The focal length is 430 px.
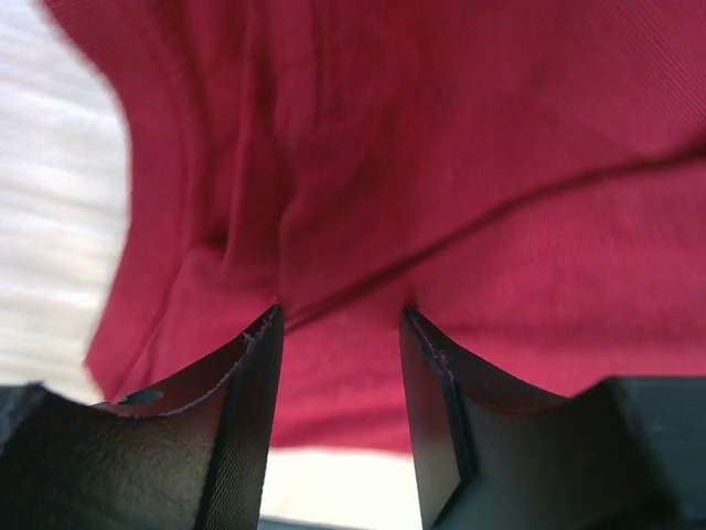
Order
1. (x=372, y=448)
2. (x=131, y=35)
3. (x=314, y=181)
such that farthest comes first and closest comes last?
(x=372, y=448) > (x=314, y=181) > (x=131, y=35)

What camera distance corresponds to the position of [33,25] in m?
0.10

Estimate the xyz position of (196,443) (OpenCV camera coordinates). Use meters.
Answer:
(-0.023, 0.026, 0.064)

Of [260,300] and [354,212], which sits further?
[260,300]

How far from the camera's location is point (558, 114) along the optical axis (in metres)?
0.11

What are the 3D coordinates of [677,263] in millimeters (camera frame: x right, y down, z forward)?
(103, -1, 136)

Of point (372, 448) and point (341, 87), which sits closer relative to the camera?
point (341, 87)

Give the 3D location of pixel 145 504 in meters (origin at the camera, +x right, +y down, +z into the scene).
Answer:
(-0.027, 0.030, 0.054)

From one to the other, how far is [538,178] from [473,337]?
2.45 inches

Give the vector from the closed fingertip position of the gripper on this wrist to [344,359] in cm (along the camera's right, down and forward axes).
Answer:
(0.0, 1.7, 1.8)

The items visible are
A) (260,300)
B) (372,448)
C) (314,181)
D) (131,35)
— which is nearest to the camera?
(131,35)

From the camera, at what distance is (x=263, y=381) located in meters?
0.11

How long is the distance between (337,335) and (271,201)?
56 mm

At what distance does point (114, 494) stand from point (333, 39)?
9.9 cm

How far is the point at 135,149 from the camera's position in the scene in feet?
0.39

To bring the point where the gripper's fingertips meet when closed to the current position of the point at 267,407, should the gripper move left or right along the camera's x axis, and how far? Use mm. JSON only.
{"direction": "left", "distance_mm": 21}

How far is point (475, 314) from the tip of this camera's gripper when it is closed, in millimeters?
46

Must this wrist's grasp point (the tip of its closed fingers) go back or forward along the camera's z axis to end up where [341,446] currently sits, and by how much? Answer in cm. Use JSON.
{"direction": "forward", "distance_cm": 6.0}

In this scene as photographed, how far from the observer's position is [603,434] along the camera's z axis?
0.04 meters

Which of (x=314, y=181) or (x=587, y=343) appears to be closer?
(x=314, y=181)

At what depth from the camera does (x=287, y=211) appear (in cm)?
13.1

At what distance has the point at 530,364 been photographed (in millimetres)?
165

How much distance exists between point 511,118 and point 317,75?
0.05 meters

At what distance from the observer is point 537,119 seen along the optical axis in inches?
4.51

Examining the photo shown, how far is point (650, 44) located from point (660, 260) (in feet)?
0.22

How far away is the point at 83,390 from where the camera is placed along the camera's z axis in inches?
7.49

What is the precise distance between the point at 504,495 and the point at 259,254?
0.329 feet
